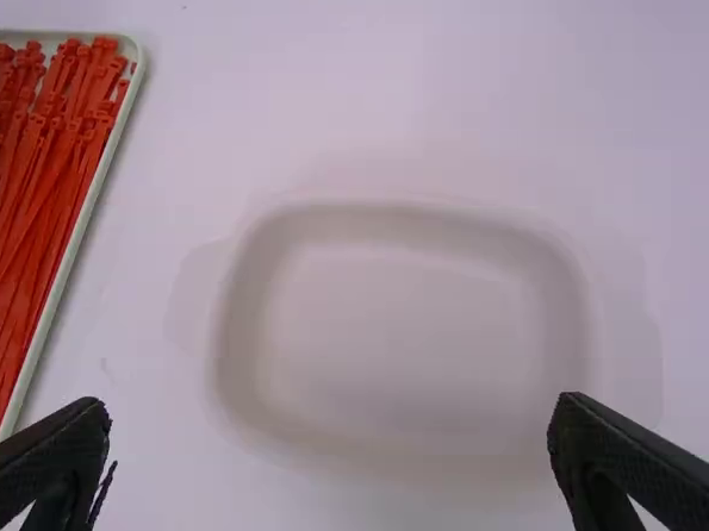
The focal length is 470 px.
Q: To center the gripper on the dish at x=399, y=330, go left or right?
A: right
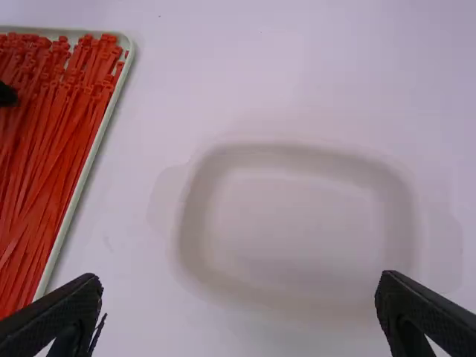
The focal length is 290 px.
Q: To center the gripper on the white dish at x=297, y=152, go left or right?
A: right
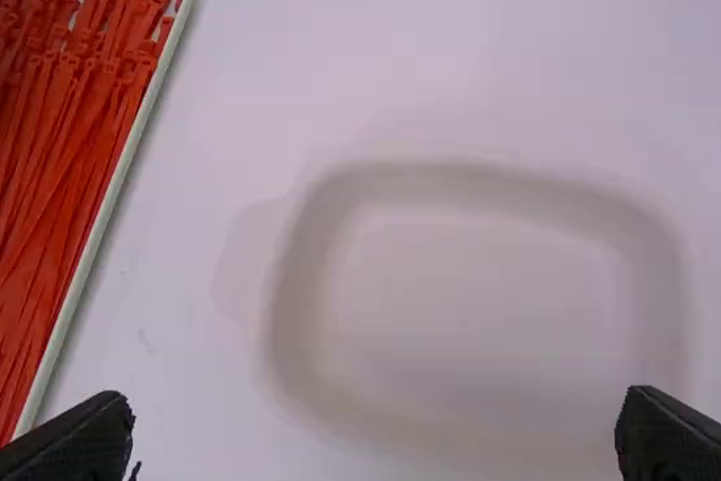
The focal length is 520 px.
Q: To center the gripper on the white bowl at x=478, y=291, go left or right?
A: right
